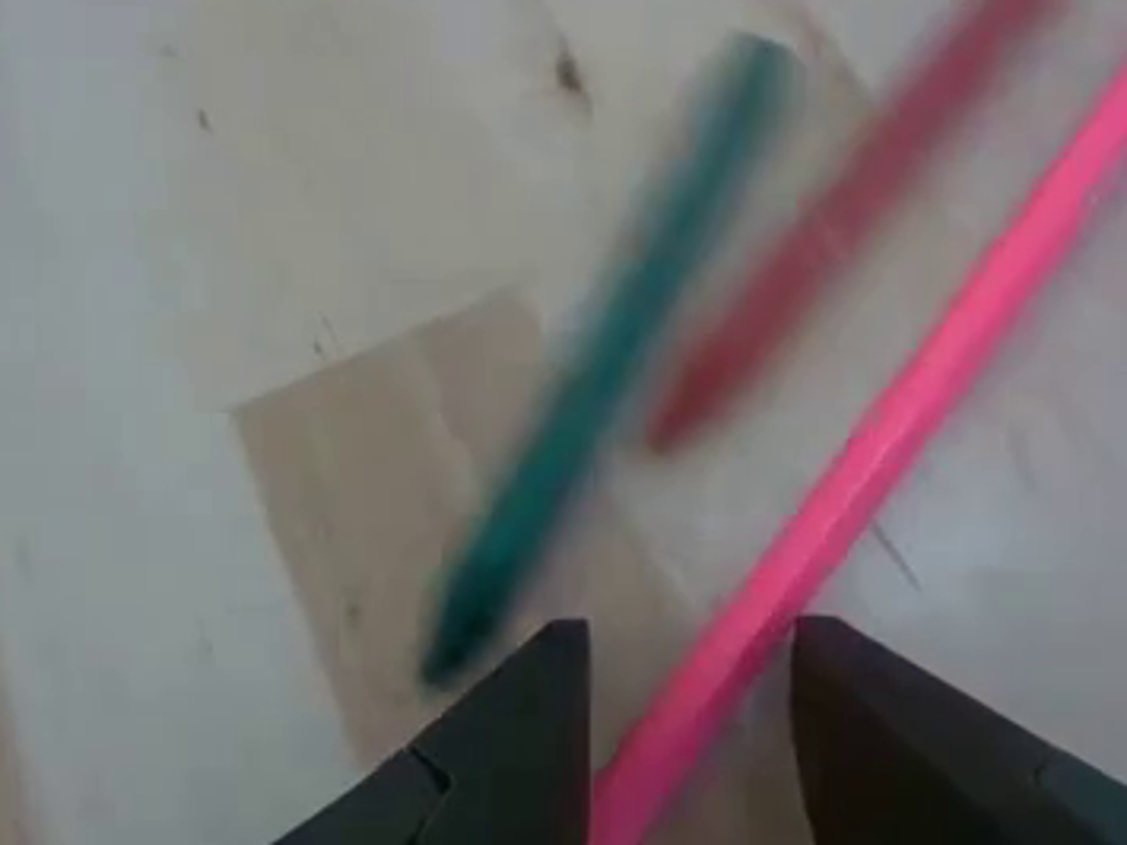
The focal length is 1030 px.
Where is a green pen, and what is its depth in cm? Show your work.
Pixel: (690, 211)
Opposite edges: (436, 684), (777, 45)
Span in the image = √((777 − 436)² + (684 − 45)²) = 724 px
True span ≈ 9.2 cm
Distance from the camera = focal length × true span ÷ span in the image = 1030 × 9.2 ÷ 724 = 13.1 cm
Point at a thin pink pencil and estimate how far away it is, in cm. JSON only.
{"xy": [668, 741], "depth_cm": 10.8}
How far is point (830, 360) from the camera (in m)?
0.121
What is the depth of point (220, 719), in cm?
11.3
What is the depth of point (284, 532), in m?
0.119
